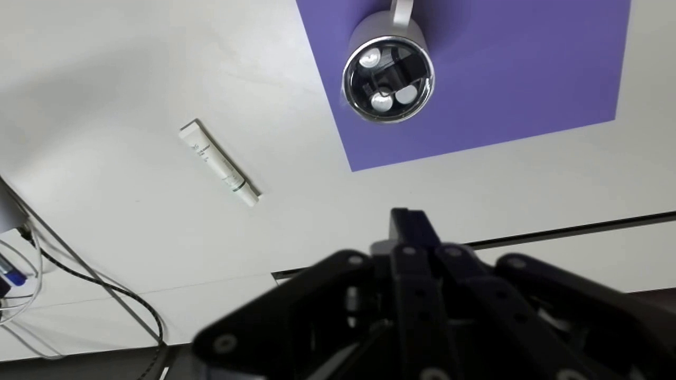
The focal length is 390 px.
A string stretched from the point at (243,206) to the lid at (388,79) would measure 33.0 cm.
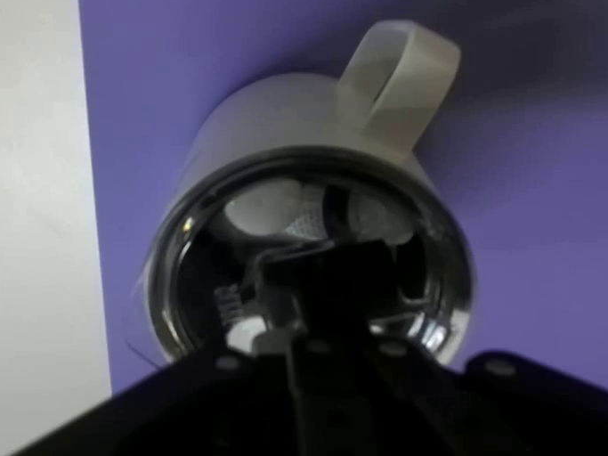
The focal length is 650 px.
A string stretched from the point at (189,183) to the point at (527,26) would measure 14.2 cm.
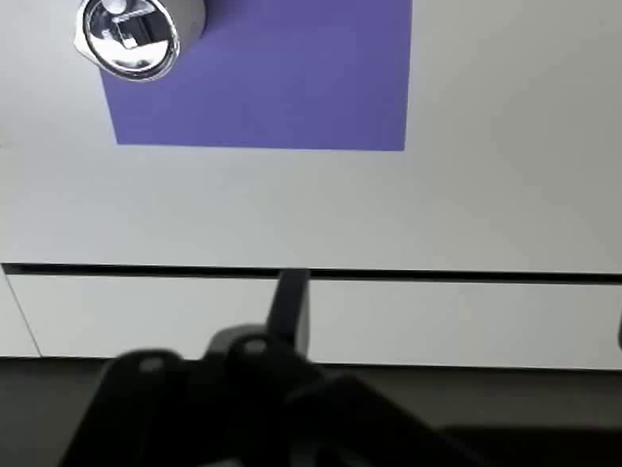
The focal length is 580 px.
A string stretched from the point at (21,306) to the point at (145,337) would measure 17.2 cm.
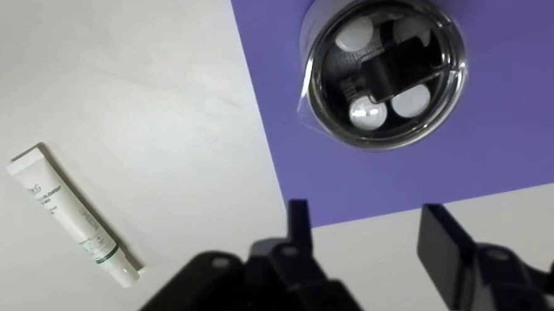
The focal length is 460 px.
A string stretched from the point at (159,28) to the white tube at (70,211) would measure 16.8 cm.
